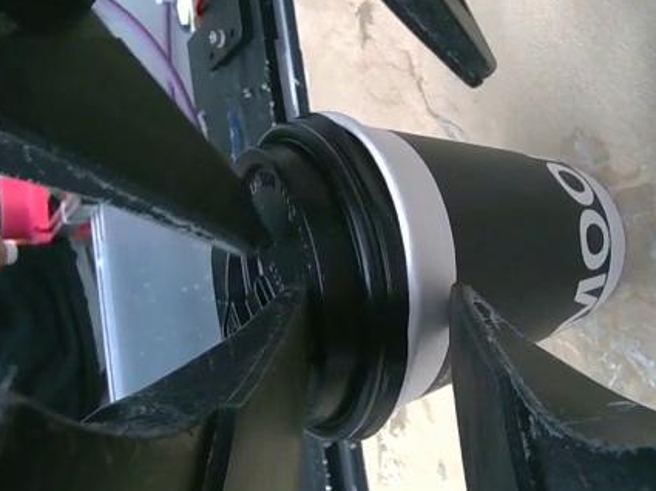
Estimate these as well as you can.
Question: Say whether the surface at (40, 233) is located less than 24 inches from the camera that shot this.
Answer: no

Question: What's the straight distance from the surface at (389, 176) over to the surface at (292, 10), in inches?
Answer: 11.2 inches

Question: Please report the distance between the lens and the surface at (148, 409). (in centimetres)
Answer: 7.7 centimetres

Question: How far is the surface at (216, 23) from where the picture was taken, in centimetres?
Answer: 46.7 centimetres

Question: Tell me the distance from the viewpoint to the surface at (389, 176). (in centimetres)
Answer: 14.5 centimetres

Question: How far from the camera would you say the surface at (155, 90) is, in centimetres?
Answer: 16.1 centimetres

